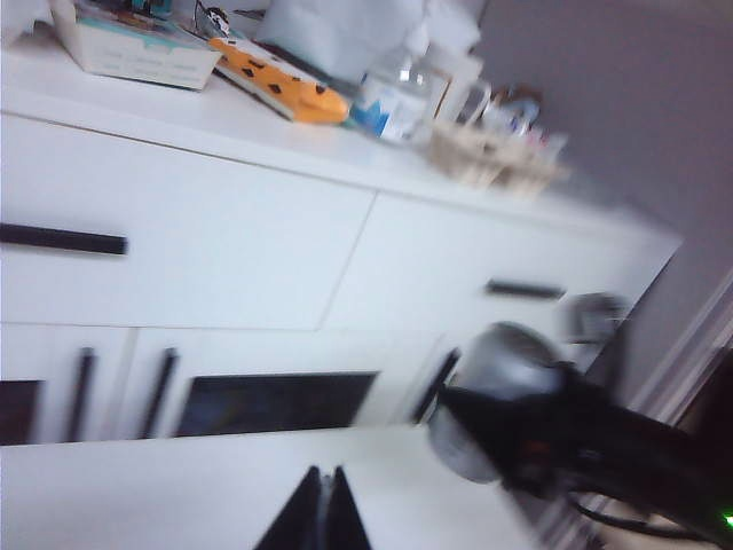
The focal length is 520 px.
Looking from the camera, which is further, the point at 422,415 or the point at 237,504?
the point at 422,415

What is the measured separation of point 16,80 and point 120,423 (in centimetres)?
36.9

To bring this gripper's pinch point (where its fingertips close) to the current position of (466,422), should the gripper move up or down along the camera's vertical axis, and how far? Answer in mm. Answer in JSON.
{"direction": "down", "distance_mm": 65}

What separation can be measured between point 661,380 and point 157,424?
31.56 inches

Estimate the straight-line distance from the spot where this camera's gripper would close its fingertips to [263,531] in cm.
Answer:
48.6

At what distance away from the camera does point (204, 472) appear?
547mm

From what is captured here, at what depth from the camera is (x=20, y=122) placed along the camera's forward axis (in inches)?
14.83

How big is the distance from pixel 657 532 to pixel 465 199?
0.375 metres

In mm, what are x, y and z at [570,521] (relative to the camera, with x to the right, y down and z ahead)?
(377, 477, 1014)

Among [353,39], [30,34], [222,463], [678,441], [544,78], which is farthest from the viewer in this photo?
[544,78]

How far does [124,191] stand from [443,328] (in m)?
0.447

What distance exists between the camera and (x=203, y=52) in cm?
48.7

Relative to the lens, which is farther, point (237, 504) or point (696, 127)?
point (696, 127)

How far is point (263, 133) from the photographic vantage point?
19.38 inches

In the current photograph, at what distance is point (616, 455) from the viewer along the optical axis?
332mm

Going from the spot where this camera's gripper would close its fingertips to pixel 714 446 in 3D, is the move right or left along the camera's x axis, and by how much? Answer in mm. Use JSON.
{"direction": "right", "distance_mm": 211}

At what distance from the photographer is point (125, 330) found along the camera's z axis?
0.516m

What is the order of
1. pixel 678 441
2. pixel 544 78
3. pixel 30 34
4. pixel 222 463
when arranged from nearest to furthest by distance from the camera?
pixel 678 441 < pixel 30 34 < pixel 222 463 < pixel 544 78

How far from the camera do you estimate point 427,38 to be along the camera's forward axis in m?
0.609

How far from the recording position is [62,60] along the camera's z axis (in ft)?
1.464

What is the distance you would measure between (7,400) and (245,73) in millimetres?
407

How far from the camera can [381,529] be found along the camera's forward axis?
57.2cm

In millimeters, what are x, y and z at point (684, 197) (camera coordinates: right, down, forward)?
(518, -132, 879)

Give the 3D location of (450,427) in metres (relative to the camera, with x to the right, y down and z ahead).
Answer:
(0.054, 0.111, 0.380)

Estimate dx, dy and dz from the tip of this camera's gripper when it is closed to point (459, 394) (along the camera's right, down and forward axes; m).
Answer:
(0.069, 0.047, 0.277)

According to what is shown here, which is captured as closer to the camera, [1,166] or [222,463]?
[1,166]

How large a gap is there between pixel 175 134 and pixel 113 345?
228mm
